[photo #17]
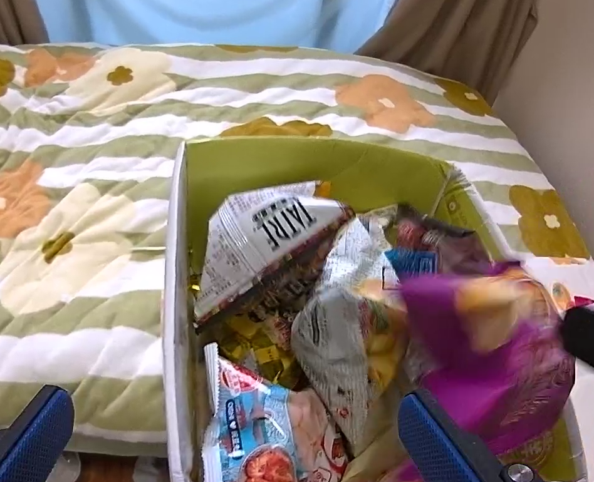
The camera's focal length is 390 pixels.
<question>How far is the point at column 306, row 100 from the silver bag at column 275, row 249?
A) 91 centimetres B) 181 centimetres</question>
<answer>A) 91 centimetres</answer>
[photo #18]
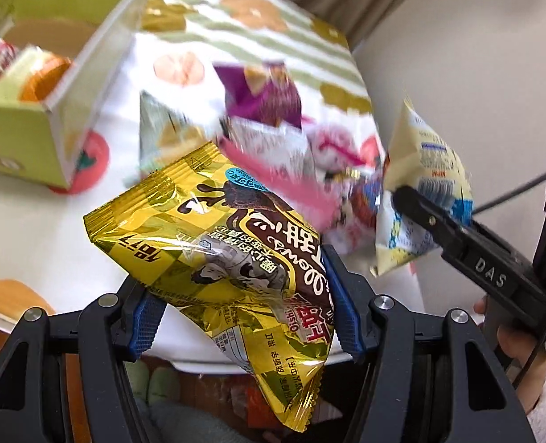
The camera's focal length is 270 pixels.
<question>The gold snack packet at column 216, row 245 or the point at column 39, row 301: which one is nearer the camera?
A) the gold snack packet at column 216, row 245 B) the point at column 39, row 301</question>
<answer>A) the gold snack packet at column 216, row 245</answer>
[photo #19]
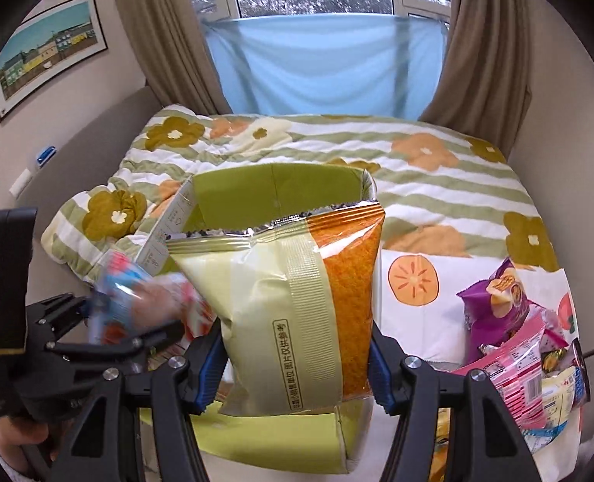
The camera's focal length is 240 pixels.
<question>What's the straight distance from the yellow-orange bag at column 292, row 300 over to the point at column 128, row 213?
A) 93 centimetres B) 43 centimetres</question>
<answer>A) 93 centimetres</answer>
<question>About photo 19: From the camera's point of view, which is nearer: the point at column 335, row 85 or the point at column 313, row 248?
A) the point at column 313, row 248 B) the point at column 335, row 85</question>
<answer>A) the point at column 313, row 248</answer>
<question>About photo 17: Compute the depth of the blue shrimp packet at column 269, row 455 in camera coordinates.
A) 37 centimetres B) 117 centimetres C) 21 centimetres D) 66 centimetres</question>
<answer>C) 21 centimetres</answer>
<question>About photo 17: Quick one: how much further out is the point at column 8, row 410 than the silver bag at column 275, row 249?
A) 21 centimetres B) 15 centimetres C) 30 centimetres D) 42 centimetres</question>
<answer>B) 15 centimetres</answer>
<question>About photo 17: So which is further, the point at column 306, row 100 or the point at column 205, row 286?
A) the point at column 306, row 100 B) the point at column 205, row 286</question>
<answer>A) the point at column 306, row 100</answer>
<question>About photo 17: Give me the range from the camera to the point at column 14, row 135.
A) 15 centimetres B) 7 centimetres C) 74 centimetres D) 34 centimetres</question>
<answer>C) 74 centimetres</answer>
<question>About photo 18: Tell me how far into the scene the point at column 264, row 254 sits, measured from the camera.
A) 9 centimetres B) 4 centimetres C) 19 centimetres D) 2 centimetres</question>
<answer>A) 9 centimetres</answer>
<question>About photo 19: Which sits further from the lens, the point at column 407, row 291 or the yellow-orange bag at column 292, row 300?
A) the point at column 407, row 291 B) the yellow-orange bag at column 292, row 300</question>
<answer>A) the point at column 407, row 291</answer>
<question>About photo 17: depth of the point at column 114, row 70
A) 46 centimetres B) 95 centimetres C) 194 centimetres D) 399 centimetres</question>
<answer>B) 95 centimetres</answer>
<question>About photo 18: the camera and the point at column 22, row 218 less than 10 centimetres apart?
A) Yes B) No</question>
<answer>B) No</answer>
